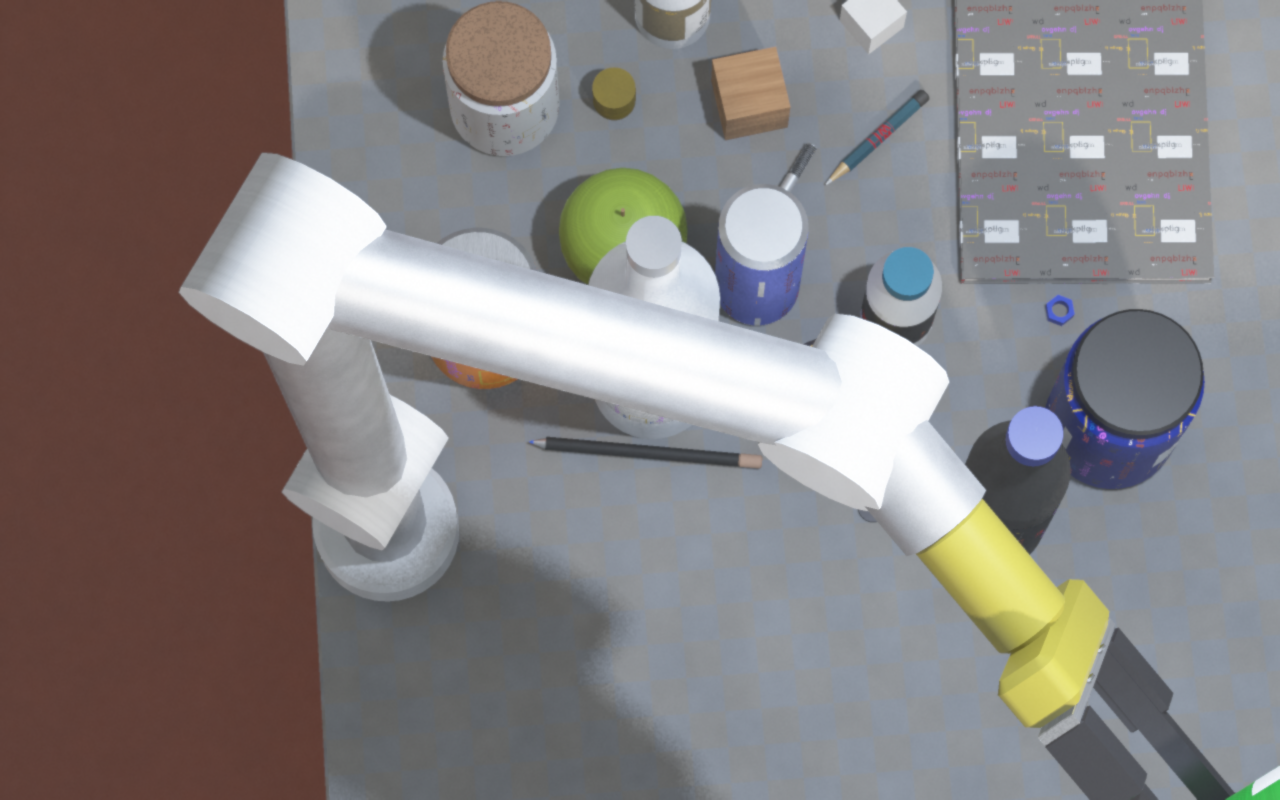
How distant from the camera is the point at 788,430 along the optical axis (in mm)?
1709

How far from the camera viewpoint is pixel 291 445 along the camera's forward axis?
3.077 metres

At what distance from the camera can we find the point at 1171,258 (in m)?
2.228

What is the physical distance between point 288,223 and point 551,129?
0.669 metres

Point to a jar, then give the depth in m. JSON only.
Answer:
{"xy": [501, 78], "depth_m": 2.157}

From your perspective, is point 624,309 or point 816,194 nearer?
point 624,309

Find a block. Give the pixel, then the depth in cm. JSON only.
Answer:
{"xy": [750, 93], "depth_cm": 222.6}

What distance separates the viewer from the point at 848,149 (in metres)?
2.259

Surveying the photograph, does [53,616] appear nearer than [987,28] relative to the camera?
No

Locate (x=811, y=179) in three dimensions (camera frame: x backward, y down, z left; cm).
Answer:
(-225.5, -13.9, -10.8)

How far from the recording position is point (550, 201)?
2.251 meters

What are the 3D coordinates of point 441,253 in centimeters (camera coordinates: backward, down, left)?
(-164.2, -6.7, 9.1)

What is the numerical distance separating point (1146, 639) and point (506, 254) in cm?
45.6

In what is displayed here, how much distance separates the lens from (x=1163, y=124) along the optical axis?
2249 millimetres

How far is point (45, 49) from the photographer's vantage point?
3163 mm

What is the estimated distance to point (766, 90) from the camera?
7.304 ft

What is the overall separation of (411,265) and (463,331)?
1.55 inches

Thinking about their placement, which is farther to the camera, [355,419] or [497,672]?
[497,672]

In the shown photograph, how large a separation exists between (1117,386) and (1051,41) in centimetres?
28.5
